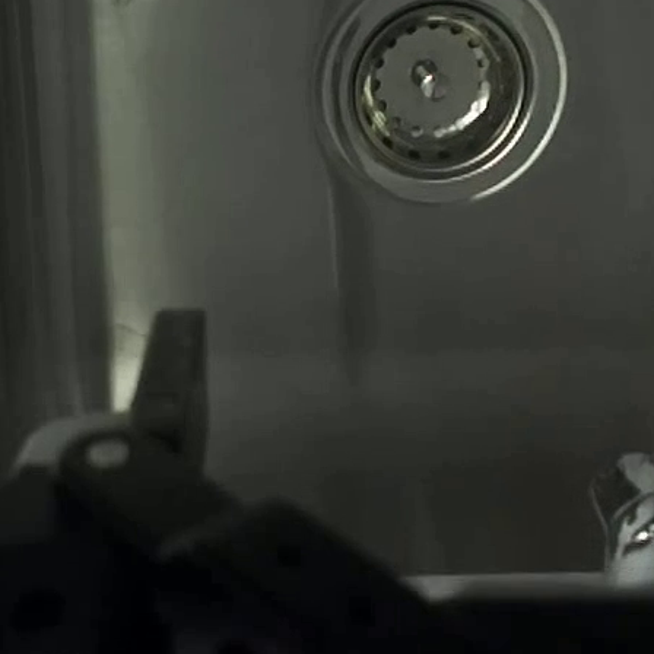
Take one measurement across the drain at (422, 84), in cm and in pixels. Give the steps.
True span ≈ 11.7 cm
Edge pixels: (321, 84), (564, 84)
Apparent span = 564 - 321 = 243 px
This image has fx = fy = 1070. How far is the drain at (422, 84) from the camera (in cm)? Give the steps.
Distance from the camera = focal length * true span / apparent span = 1070 * 11.7 / 243 = 51.5 cm
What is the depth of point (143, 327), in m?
0.535
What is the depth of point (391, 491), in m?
0.523
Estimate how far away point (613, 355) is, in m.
0.548
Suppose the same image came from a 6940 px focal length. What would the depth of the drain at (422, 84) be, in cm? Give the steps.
Distance from the camera = focal length * true span / apparent span = 6940 * 11.7 / 243 = 334.1 cm
